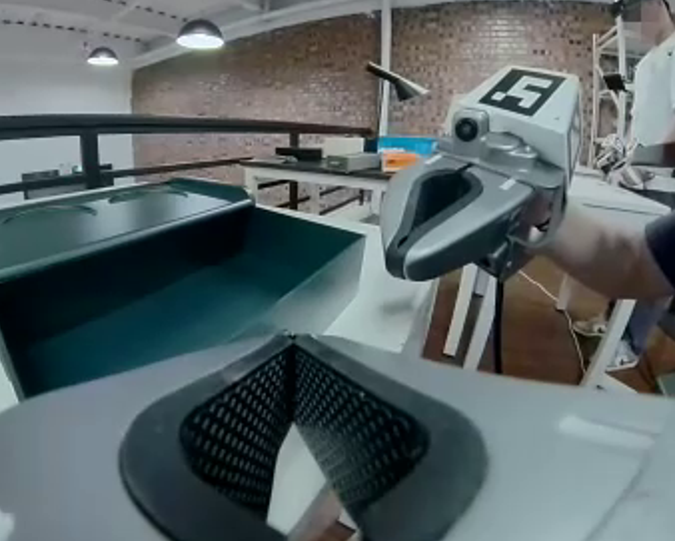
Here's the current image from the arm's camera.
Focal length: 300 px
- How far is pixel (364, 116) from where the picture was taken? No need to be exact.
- 343 cm
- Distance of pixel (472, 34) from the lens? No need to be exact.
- 267 cm
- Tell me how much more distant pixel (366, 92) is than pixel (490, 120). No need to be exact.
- 312 cm
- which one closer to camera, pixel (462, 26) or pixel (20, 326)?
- Pixel (20, 326)
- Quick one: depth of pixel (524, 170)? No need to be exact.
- 18 cm
